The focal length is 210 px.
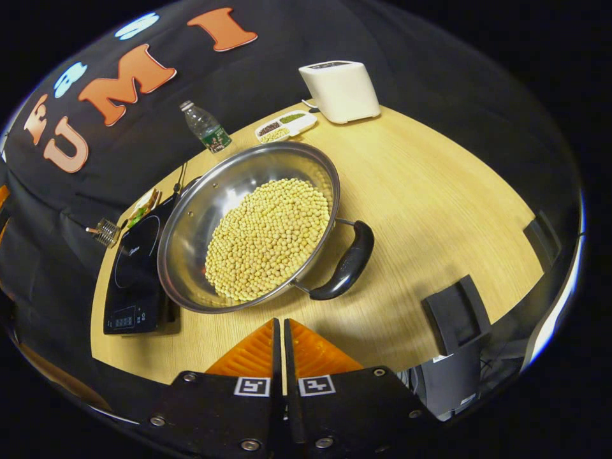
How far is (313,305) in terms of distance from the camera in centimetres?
19.5

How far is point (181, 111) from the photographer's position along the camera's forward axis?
1.700 feet

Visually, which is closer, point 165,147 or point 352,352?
point 352,352

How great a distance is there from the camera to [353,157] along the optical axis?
1.013 ft

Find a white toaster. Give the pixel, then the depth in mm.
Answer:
[342,89], 297 mm

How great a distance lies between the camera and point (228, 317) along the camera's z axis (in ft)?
0.70

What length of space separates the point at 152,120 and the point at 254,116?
39.1cm

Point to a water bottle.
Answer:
[204,127]

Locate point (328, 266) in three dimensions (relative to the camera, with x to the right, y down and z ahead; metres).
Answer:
(0.024, 0.044, 0.212)

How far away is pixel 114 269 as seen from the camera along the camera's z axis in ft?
1.11

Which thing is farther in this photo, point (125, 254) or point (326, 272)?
point (125, 254)

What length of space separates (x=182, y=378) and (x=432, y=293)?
201 millimetres

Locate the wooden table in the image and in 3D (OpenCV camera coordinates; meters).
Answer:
(428,210), at (0.146, -0.026, 0.211)

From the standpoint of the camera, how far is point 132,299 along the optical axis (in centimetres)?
24.6

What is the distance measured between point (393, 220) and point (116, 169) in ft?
3.26

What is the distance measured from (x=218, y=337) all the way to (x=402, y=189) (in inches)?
12.32

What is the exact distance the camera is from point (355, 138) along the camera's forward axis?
340 mm

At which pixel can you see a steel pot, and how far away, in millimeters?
[204, 204], 298 millimeters

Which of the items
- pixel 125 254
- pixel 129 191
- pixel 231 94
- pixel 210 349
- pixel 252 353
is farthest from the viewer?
pixel 129 191

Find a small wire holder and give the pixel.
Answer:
[106,230]

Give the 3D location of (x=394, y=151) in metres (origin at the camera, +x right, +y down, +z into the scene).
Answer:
(0.145, -0.140, 0.284)

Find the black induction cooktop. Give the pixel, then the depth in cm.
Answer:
[134, 280], 27.4 cm

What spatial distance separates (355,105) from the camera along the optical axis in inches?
12.85
